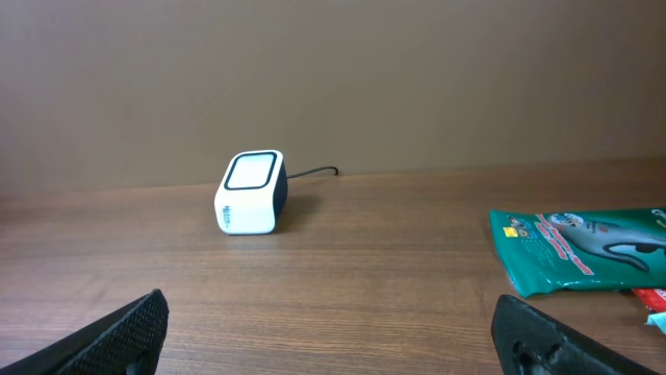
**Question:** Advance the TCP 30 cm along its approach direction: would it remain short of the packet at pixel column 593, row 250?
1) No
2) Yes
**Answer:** 1) No

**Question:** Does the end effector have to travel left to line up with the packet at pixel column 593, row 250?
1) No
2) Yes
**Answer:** 1) No

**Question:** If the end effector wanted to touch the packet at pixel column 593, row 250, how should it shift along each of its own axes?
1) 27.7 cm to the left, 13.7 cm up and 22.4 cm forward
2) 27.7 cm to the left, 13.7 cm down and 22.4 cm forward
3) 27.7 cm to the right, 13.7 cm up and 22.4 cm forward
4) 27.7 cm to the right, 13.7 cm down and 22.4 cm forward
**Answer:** 4) 27.7 cm to the right, 13.7 cm down and 22.4 cm forward

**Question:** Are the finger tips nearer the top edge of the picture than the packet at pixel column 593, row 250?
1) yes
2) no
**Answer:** 2) no

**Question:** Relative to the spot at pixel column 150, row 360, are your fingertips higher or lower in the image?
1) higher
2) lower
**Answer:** 1) higher

